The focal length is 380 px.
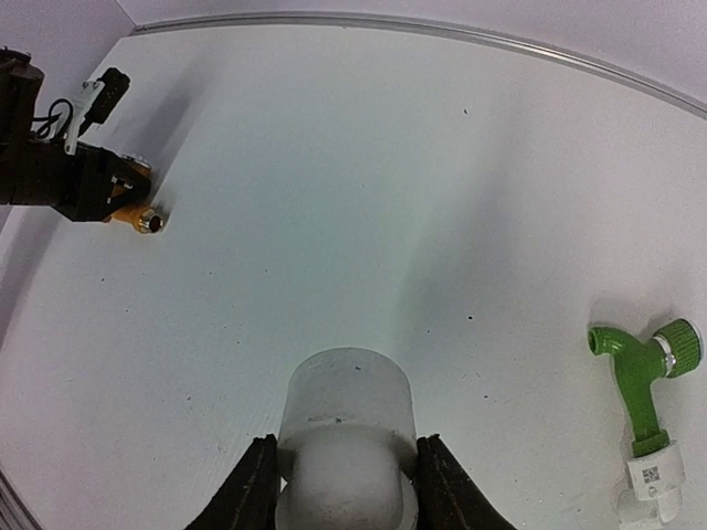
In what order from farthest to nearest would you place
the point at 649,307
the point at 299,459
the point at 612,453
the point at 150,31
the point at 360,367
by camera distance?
1. the point at 150,31
2. the point at 649,307
3. the point at 612,453
4. the point at 360,367
5. the point at 299,459

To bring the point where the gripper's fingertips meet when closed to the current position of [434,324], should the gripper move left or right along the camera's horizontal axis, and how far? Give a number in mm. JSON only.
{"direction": "right", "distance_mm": 61}

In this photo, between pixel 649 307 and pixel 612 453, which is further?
pixel 649 307

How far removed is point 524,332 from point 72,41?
30.72 inches

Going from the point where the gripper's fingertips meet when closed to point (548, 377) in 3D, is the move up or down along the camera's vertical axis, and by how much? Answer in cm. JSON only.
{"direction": "down", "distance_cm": 2.6}

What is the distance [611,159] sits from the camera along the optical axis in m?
0.265

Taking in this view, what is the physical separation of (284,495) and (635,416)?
0.776 feet

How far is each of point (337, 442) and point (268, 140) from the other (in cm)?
32.5

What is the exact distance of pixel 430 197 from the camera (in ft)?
0.963

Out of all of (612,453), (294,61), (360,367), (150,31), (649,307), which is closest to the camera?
(360,367)

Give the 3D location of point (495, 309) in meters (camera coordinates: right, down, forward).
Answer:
(0.107, 0.031, 0.256)

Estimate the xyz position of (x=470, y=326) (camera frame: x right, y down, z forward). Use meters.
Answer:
(0.088, 0.043, 0.256)

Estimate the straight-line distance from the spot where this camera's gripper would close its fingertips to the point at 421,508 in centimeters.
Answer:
2.4

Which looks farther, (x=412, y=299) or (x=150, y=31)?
(x=150, y=31)

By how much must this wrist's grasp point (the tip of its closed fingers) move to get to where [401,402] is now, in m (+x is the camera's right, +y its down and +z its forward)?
(0.012, -0.016, 0.000)

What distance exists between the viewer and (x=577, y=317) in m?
0.239

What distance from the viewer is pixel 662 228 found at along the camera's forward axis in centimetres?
23.7

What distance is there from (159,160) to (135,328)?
189 mm

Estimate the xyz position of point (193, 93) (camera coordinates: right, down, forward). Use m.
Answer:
(-0.186, -0.211, 0.409)

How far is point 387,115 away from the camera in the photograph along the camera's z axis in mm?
328

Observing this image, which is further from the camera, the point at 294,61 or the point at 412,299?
the point at 294,61

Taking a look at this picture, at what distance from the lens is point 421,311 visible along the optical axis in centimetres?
26.8

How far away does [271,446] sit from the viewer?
0.089 meters

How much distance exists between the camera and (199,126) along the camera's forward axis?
38.5 centimetres

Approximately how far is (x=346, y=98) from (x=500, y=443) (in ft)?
1.067

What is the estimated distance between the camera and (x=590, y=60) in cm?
31.2

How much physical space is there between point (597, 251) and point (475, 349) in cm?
12.3
